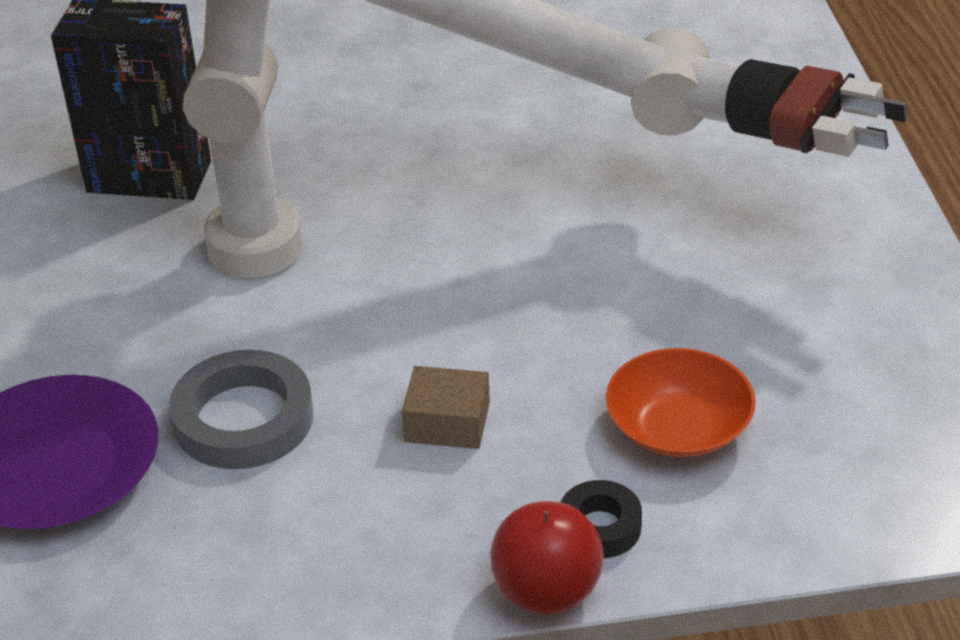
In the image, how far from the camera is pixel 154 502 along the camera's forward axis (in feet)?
4.588

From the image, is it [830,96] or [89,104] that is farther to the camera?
[89,104]

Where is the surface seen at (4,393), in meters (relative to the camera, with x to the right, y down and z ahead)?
(-0.389, 0.060, 1.467)

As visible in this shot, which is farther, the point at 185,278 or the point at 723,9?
the point at 723,9

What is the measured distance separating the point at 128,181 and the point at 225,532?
0.447 metres

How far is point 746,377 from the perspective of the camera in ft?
4.712

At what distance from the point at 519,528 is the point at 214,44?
1.577 ft

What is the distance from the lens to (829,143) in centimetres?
145.9

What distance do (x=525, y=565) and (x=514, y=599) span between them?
34 millimetres

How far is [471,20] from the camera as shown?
1.464 meters

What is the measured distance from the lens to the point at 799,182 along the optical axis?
1.676 meters

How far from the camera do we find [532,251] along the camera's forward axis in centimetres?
161.3

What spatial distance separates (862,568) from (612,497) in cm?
19.2

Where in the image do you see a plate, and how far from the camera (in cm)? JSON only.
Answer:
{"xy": [70, 448], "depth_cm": 144.0}

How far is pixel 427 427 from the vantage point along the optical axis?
4.665 feet

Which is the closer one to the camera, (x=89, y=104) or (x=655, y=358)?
(x=655, y=358)

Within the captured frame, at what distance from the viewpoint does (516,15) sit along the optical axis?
1475 millimetres

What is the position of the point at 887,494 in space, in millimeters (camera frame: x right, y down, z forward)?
(313, 134, 1380)
